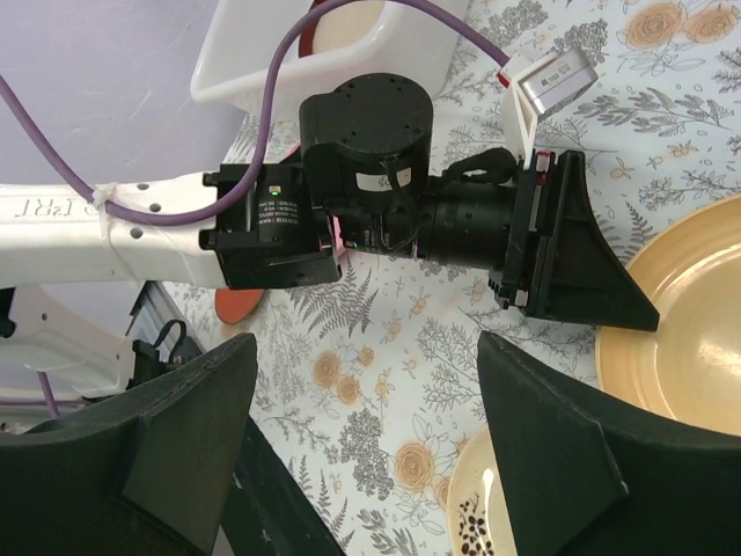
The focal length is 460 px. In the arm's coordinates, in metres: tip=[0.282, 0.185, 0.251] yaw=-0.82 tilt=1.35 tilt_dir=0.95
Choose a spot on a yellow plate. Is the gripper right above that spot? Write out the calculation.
Yellow plate: pixel (680, 371)
Spot straight below the gripper: (585, 413)
Gap right in the picture ≈ 0.062 m
Gap up in the picture ≈ 0.020 m
Picture right, in the arm's axes = (cos(yaw), sin(yaw)) = (cos(-0.82), sin(-0.82)) = (0.682, -0.731)
Picture up, in the arm's axes = (-sin(yaw), cos(yaw)) = (0.731, 0.682)
Move = gap right · picture right + gap up · picture up = 0.062 · (0.682, -0.731) + 0.020 · (0.731, 0.682) = (0.057, -0.032) m
Goal = tip + move = (0.282, 0.185) + (0.057, -0.032) = (0.339, 0.153) m
Distance to move = √(0.057² + (-0.032)²) = 0.065 m
Lined up (within 0.02 m)? 0.065 ≥ 0.02, so no
